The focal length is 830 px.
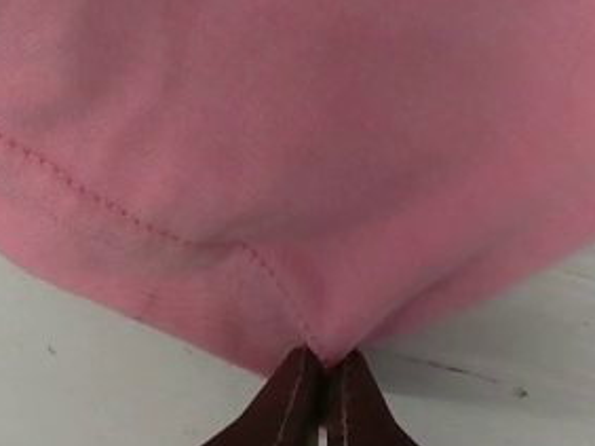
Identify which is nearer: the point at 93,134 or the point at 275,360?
the point at 93,134

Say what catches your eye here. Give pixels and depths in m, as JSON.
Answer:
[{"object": "pink cloth", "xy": [361, 15], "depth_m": 0.107}]

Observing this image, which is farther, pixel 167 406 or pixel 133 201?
pixel 167 406

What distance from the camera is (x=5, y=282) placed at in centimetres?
15.6

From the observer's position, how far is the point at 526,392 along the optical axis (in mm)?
140

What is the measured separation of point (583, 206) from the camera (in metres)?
0.114

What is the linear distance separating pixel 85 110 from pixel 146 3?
0.064 feet

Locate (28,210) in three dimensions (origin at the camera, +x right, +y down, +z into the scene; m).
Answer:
(-0.041, -0.002, 0.132)

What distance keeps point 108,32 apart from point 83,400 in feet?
0.283

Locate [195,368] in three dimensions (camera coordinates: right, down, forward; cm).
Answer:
(-1.9, 2.8, 15.7)

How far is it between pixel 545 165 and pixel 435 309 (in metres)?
0.032

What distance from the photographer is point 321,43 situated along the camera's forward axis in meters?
0.110

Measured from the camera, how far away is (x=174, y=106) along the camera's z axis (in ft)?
0.389

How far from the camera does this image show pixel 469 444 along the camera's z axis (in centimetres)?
15.1

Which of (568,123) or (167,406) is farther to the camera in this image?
(167,406)

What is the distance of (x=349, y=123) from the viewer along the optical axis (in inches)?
4.50

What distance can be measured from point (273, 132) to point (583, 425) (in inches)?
3.02

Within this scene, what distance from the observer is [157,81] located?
0.117 meters
